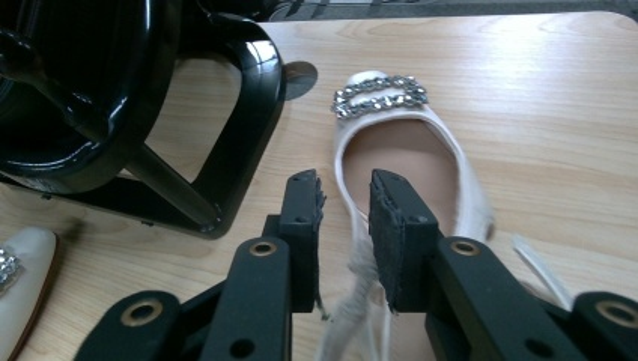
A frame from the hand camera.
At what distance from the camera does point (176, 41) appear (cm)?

About 15.6 cm.

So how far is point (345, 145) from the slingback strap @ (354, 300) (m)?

The distance is about 0.099 m.

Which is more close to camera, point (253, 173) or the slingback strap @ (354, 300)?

The slingback strap @ (354, 300) is closer.

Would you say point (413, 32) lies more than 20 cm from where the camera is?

yes

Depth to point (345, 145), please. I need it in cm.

Roughly 22.2 cm from the viewpoint.

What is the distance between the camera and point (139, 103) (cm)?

It's roughly 14.6 cm from the lens.

